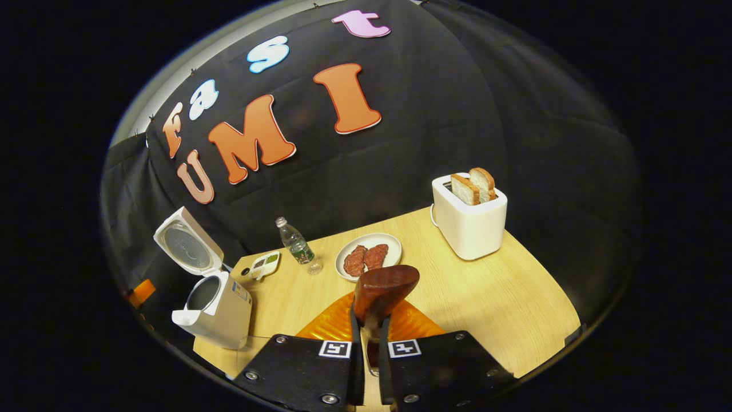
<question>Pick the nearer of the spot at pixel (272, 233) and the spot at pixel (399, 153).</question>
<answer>the spot at pixel (399, 153)</answer>
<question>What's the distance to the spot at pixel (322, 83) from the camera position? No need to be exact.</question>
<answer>approximately 47 centimetres</answer>
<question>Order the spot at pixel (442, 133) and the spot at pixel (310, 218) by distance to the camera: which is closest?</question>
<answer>the spot at pixel (442, 133)</answer>
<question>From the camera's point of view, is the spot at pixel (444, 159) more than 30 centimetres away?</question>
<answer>yes</answer>
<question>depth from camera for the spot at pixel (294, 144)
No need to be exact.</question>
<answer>approximately 58 centimetres</answer>
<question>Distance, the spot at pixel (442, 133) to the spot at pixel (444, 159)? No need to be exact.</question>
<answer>approximately 11 centimetres</answer>
